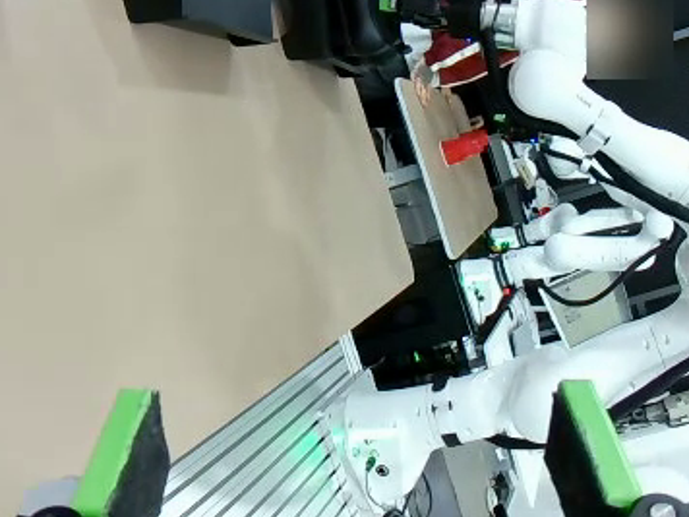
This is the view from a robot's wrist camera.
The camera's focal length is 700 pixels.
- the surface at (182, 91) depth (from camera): 729 millimeters
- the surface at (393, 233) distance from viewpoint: 1273 millimeters
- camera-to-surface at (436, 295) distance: 2265 millimeters
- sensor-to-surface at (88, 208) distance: 547 millimeters
